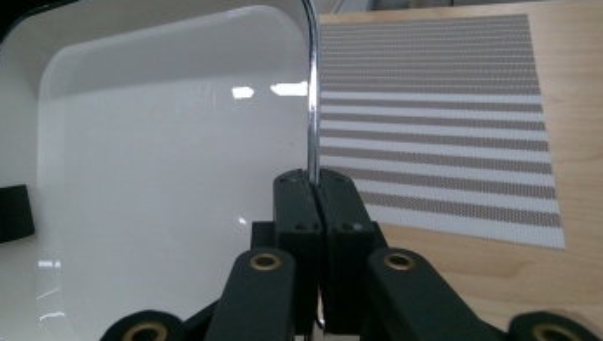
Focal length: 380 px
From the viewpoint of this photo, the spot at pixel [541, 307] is 202 millimetres away.
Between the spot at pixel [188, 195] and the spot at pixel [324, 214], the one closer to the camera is the spot at pixel [324, 214].
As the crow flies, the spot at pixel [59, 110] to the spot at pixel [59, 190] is 42 millimetres.
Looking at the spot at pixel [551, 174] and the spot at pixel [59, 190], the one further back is the spot at pixel [551, 174].
